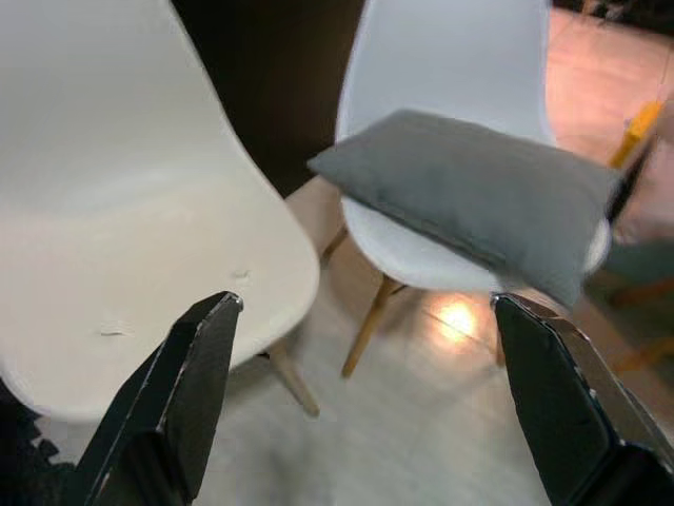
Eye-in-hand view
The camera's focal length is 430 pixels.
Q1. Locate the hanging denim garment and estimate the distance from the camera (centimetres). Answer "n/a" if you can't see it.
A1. n/a

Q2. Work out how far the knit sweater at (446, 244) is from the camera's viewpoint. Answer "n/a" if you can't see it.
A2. n/a

Q3. Find a pillow and give the pixel. Answer "n/a" if you can't see it.
A3. (474, 194)

